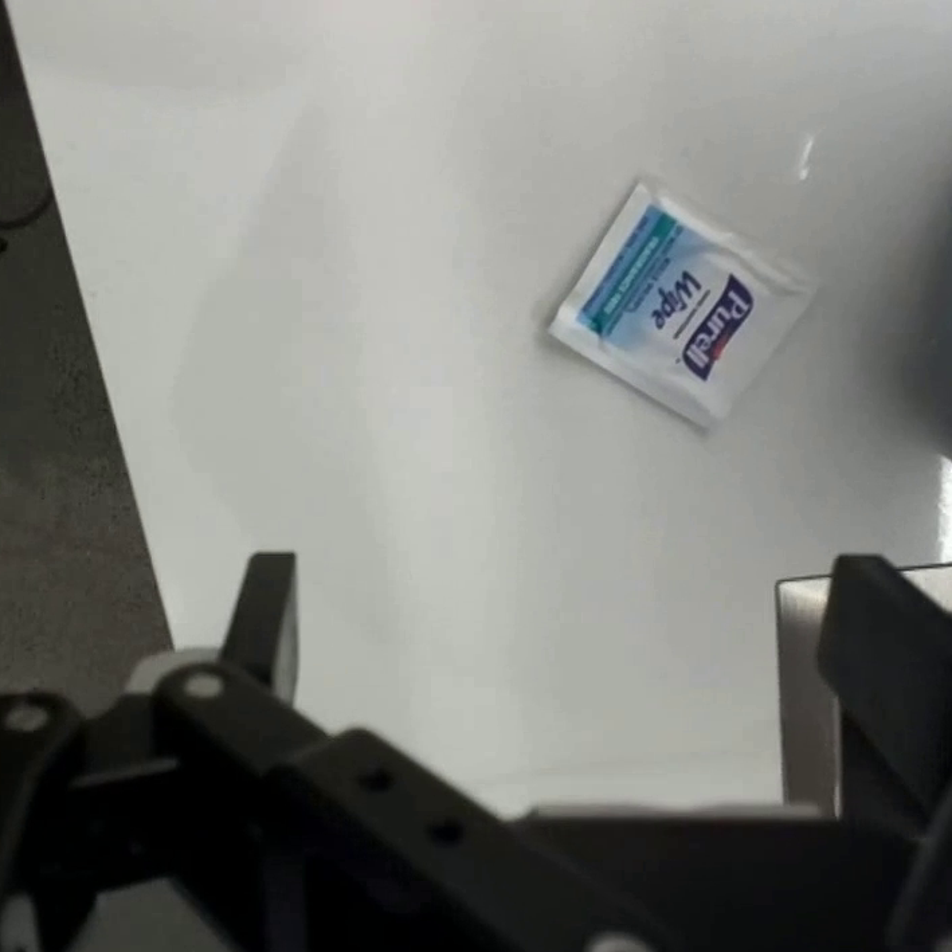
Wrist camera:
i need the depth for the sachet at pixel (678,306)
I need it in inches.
11.0 inches
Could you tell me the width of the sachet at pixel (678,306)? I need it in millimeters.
60 millimeters
